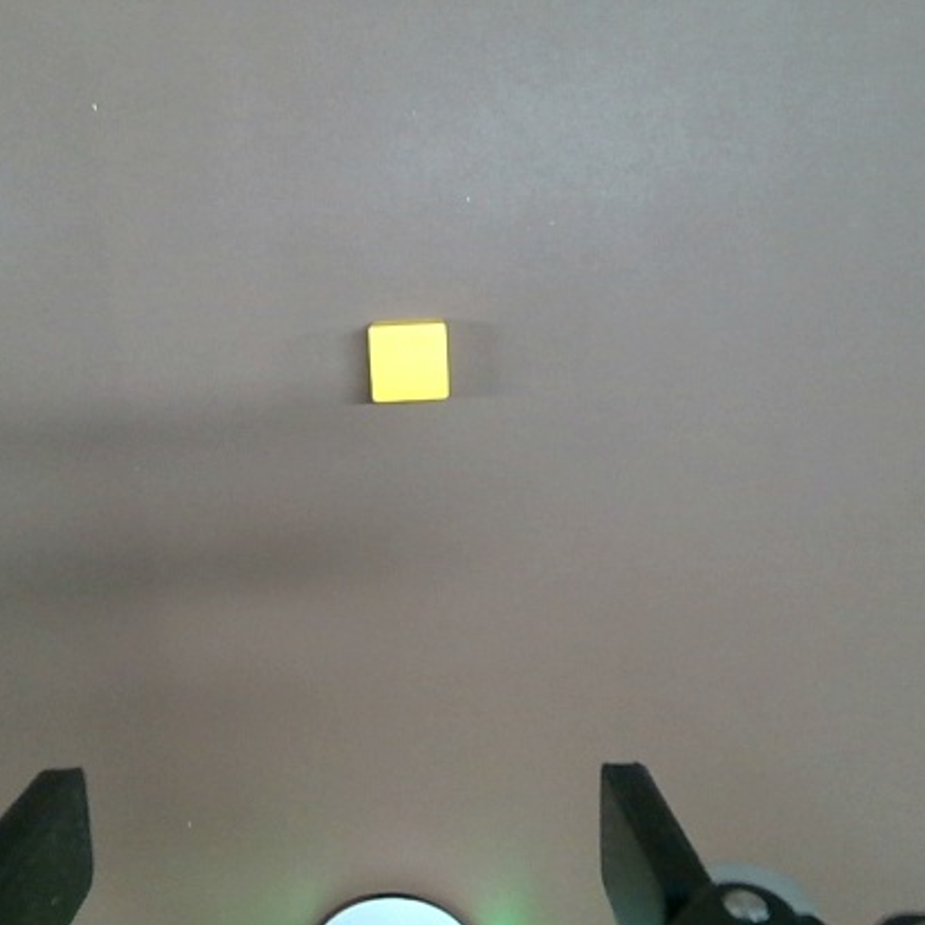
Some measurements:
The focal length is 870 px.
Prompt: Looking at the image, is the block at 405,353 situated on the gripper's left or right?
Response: To center on the block at 405,353, the arm must translate right.

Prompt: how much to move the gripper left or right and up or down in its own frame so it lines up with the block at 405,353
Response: To line the gripper up with the block at 405,353 in its own frame, it should move 0.016 meters right and 0.084 meters up.

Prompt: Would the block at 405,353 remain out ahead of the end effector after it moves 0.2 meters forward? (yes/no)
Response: yes

